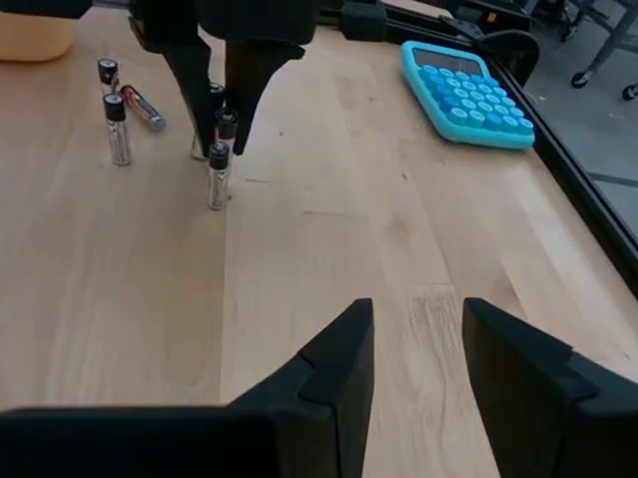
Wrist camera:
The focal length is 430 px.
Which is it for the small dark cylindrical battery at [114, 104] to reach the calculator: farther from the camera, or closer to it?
Farther

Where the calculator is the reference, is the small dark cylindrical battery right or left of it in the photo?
Left

